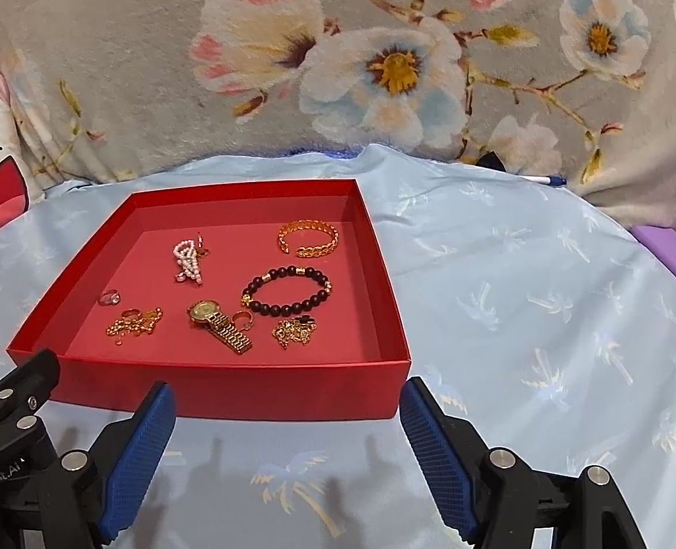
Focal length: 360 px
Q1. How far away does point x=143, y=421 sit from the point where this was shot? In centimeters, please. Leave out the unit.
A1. 8.0

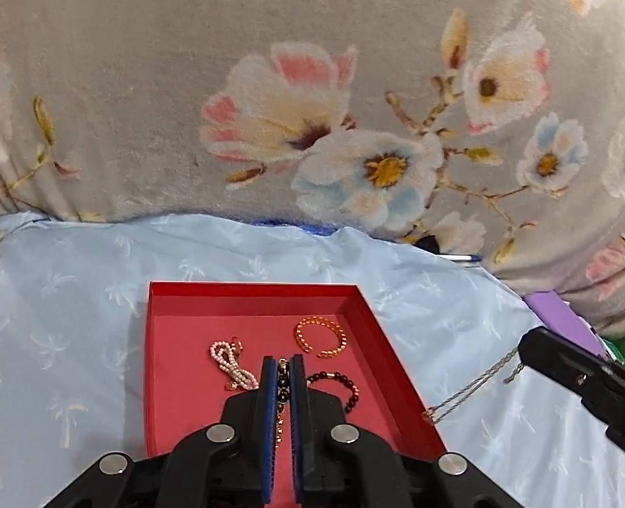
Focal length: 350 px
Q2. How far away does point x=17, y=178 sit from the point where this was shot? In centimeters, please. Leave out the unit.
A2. 36.7

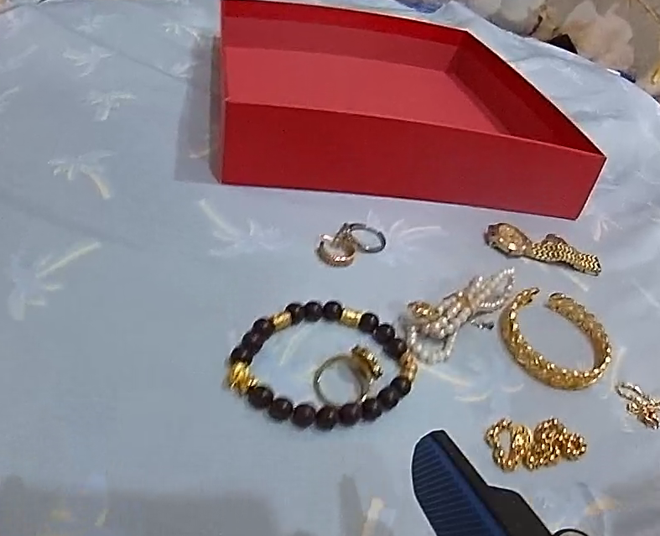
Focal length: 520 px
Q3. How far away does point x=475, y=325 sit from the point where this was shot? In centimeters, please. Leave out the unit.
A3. 22.8

